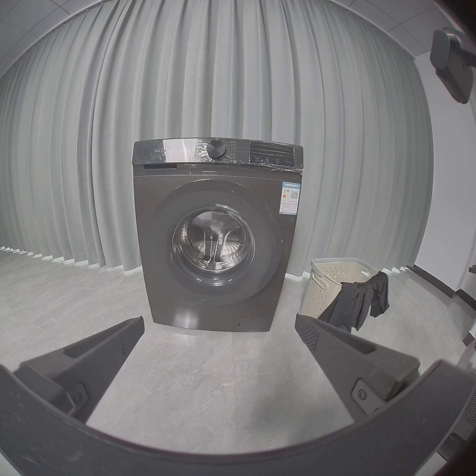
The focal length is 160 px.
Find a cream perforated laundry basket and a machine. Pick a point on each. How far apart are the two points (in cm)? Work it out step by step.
Cream perforated laundry basket: at (320, 293), depth ≈ 65.6 cm
Machine: at (217, 204), depth ≈ 50.9 cm
Gap in the image plane ≈ 61.3 cm
Depth gap = 65.6 − 50.9 = 14.7 cm
Distance = √(gap in the image plane² + depth gap²) = √(61.3² + 14.7²) = 63.0 cm
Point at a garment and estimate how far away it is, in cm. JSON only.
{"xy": [347, 311], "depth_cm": 52.3}
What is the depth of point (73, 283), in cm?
97.6
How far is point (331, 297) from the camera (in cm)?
58.3
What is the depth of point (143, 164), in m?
0.494
